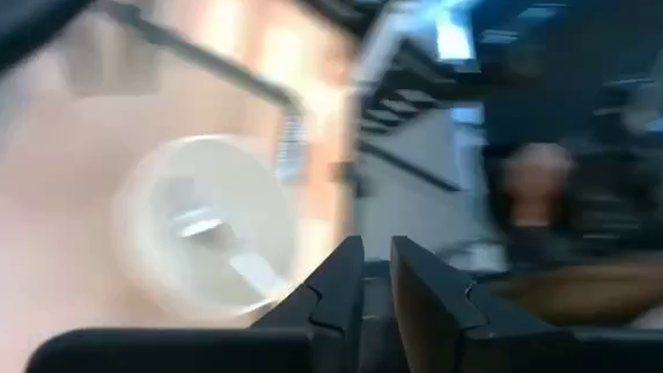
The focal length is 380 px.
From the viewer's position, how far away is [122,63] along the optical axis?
37.0 cm

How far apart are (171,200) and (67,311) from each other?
117 millimetres

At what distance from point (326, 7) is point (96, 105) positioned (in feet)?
1.22

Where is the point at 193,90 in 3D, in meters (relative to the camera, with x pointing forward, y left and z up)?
(0.407, 0.147, 0.102)

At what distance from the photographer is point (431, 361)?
0.07 m

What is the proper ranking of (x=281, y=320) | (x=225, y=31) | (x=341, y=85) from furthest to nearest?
(x=341, y=85) → (x=225, y=31) → (x=281, y=320)

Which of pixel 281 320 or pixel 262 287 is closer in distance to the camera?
pixel 281 320

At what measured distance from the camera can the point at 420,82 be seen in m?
0.71

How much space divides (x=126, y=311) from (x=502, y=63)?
26.69 inches

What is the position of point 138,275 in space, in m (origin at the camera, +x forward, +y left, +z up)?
(0.319, 0.162, -0.075)

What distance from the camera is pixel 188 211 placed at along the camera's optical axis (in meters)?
0.36

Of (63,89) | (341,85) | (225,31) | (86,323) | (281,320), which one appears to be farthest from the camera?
(341,85)

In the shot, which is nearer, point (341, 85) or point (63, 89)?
point (63, 89)

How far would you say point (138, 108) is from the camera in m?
0.36

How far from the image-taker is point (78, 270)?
295 millimetres

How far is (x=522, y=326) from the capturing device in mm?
56

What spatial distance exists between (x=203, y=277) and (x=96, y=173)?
12.8 centimetres

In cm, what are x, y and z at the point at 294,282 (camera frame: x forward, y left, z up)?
(33.2, 3.2, -8.4)

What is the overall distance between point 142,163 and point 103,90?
0.250 feet

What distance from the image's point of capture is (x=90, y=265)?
0.30m

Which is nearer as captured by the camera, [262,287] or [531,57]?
[262,287]

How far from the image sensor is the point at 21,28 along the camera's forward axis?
0.20 meters
